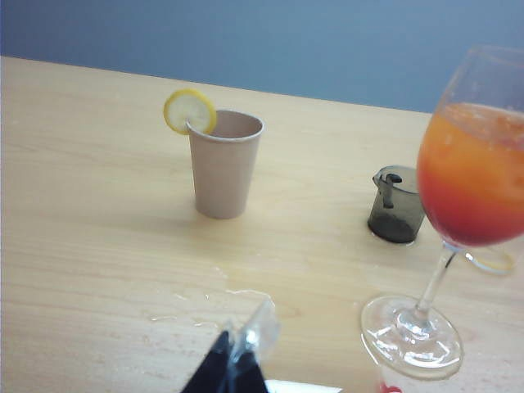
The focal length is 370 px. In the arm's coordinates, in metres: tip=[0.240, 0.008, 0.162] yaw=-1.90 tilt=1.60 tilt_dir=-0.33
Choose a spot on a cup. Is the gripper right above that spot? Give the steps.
Cup: pixel (223, 155)
Going straight down, the gripper lands: below the image
Offset right in the image ≈ -0.030 m
Offset up in the image ≈ 0.237 m
Image right, in the arm's axes = (cos(yaw), sin(yaw)) = (cos(-1.90), sin(-1.90)) = (-0.323, -0.946)
Image up, in the arm's axes = (-sin(yaw), cos(yaw)) = (0.946, -0.323)
Move = offset right · image right + offset up · image up = -0.030 · (-0.323, -0.946) + 0.237 · (0.946, -0.323) = (0.234, -0.048) m
Target = tip + move = (0.240, 0.008) + (0.234, -0.048) = (0.474, -0.040) m
Length of the move = √(0.234² + (-0.048)²) = 0.239 m
Lined up (within 0.02 m)? 0.239 ≥ 0.02, so no
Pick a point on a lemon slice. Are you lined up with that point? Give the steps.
Lemon slice: pixel (188, 106)
Going straight down, the gripper lands: below the image
Offset right in the image ≈ -0.068 m
Offset up in the image ≈ 0.275 m
Image right, in the arm's axes = (cos(yaw), sin(yaw)) = (cos(-1.90), sin(-1.90)) = (-0.323, -0.946)
Image up, in the arm's axes = (-sin(yaw), cos(yaw)) = (0.946, -0.323)
Move = offset right · image right + offset up · image up = -0.068 · (-0.323, -0.946) + 0.275 · (0.946, -0.323) = (0.282, -0.024) m
Target = tip + move = (0.240, 0.008) + (0.282, -0.024) = (0.522, -0.016) m
Length of the move = √(0.282² + (-0.024)²) = 0.283 m
Lined up (within 0.02 m)? 0.283 ≥ 0.02, so no
